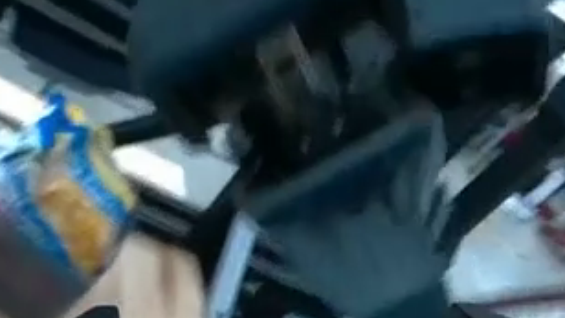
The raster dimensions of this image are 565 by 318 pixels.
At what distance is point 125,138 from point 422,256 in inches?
18.46

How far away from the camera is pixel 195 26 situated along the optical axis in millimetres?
127

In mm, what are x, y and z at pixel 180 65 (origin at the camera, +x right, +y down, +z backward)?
(-22, -20, -127)

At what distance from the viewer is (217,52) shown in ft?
0.42

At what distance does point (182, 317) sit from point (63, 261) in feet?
0.64

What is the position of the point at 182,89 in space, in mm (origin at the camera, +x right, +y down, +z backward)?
(-23, -15, -135)

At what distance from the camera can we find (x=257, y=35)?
0.422 ft

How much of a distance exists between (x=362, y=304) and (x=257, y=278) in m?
0.56

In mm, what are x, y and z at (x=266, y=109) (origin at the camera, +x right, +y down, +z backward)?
(-4, -12, -156)

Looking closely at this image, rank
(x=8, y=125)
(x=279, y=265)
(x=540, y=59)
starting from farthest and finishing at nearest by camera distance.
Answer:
(x=279, y=265) > (x=8, y=125) > (x=540, y=59)

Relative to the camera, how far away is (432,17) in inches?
8.02

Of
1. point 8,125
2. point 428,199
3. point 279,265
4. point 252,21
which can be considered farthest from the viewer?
point 279,265

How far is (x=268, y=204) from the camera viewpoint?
164mm

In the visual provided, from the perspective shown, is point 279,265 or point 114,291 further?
point 279,265

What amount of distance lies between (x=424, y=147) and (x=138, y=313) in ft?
1.42

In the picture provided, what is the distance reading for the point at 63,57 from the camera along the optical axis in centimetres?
155.0

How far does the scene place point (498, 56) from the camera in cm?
20.6

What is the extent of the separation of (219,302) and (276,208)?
474mm

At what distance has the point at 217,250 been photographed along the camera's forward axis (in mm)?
671

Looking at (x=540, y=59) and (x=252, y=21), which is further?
(x=540, y=59)

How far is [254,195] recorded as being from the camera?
0.17m

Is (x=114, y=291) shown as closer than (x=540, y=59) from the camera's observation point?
No

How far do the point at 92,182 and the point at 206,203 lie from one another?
34.6 centimetres
